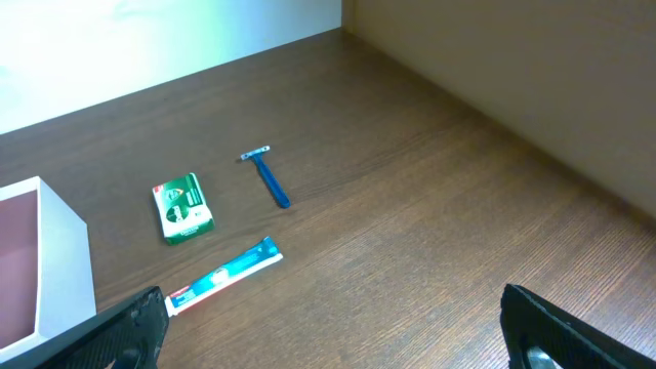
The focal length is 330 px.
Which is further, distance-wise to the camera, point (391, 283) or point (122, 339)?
point (391, 283)

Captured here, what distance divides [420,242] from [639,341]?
223 mm

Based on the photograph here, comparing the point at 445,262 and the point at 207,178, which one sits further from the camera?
the point at 207,178

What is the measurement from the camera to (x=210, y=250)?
1.314 ft

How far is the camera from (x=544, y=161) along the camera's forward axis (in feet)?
1.61

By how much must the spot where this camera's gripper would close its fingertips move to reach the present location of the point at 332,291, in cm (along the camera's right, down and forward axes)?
(0.8, 8.3, 26.9)

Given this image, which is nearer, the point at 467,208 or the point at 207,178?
the point at 467,208

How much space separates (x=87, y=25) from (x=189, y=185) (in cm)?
34.3

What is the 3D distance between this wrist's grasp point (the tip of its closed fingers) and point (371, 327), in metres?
0.27

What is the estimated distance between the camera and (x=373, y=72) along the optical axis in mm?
666

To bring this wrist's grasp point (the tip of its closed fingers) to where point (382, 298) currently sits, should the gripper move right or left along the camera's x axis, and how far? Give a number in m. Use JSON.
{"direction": "right", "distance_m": 0.062}

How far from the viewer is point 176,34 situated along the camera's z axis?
0.61 metres

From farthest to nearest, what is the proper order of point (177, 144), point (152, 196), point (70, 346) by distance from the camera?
point (177, 144)
point (152, 196)
point (70, 346)

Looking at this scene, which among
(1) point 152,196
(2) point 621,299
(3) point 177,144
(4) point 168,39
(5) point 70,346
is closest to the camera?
(5) point 70,346

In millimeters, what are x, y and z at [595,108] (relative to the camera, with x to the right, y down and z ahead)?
(357, -100, 435)

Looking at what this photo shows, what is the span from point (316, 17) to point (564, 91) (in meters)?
0.53

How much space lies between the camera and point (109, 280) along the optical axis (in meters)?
0.38

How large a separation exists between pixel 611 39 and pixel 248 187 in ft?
1.61

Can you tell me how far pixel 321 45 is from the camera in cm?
74.7

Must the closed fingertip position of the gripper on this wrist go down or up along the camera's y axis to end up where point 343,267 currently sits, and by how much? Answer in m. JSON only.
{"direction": "down", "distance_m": 0.061}

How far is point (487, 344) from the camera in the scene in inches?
12.77

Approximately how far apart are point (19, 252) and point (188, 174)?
214 millimetres

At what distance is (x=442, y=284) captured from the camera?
36.6cm

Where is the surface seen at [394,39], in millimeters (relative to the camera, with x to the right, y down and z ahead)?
(143, -298, 685)

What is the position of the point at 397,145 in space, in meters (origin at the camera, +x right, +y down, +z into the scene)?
(0.113, -0.060, 0.520)

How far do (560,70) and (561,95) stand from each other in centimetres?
3.5

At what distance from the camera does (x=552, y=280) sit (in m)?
0.37
